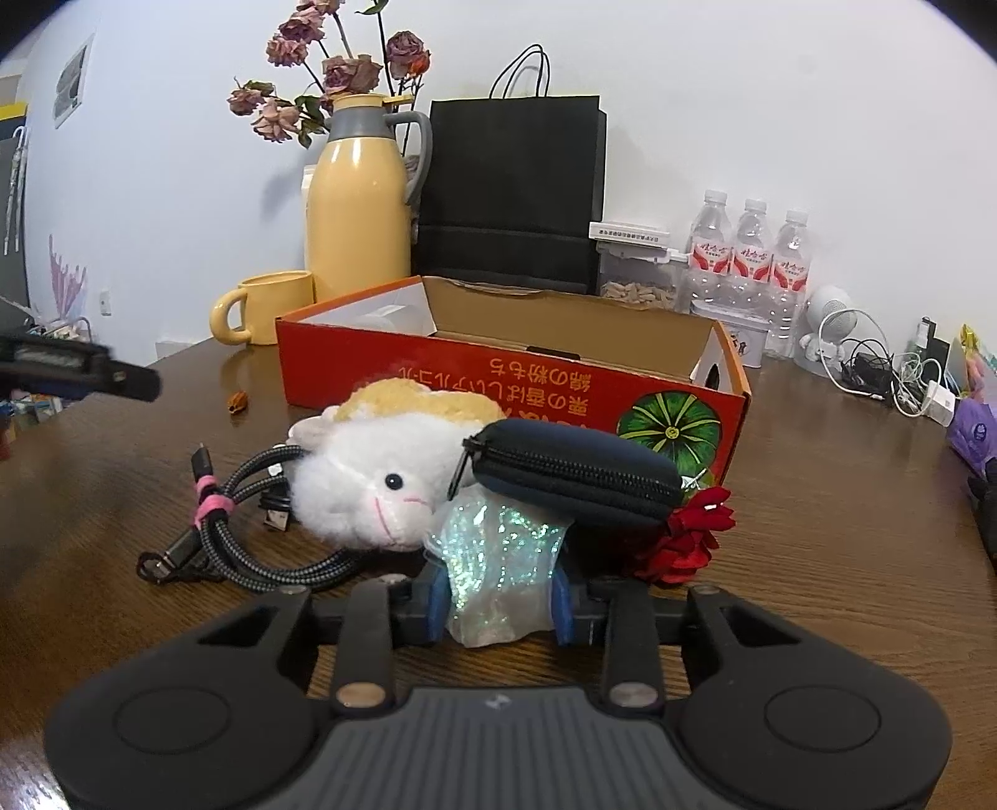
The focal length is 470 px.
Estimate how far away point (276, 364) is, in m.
0.437
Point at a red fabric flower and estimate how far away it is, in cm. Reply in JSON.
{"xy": [680, 552], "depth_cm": 18.1}
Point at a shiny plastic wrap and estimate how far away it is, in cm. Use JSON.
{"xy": [496, 544], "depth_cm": 13.3}
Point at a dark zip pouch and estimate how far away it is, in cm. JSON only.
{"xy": [590, 476], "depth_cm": 13.3}
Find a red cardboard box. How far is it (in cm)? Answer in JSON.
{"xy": [673, 403], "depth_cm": 23.6}
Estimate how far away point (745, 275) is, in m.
0.555
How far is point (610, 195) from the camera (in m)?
0.613
